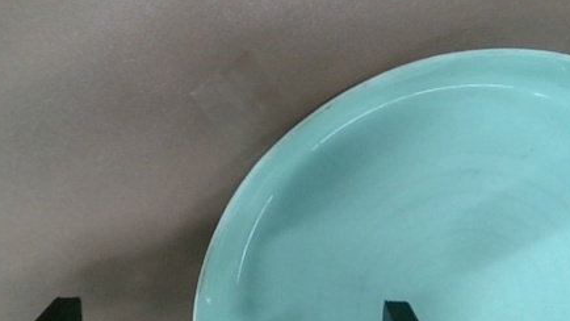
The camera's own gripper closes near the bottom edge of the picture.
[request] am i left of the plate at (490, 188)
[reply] Yes
